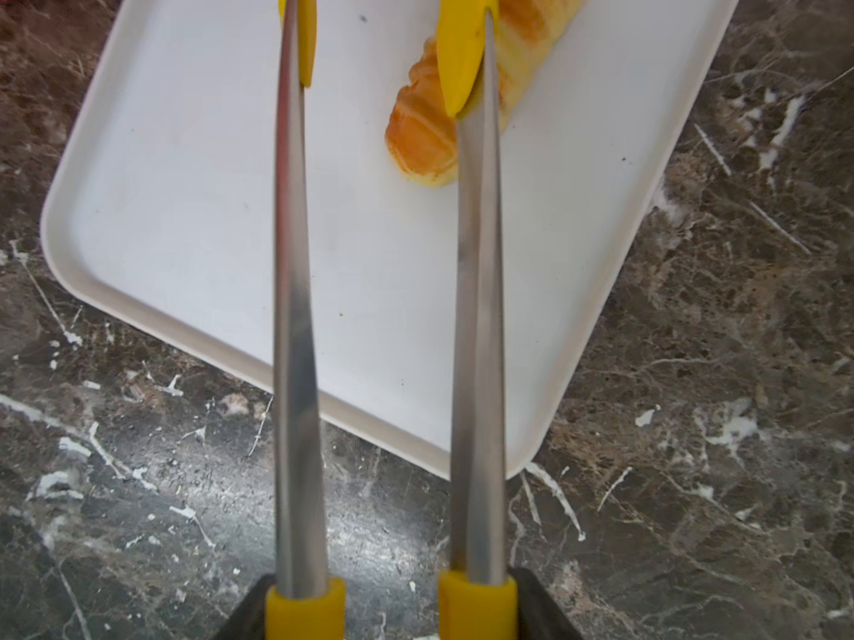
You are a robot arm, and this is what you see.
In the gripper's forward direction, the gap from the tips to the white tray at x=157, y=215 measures 15.6 cm.
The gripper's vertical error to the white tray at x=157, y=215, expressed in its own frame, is 5.7 cm up.
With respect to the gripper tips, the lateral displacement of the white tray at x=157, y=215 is 12.6 cm to the left.
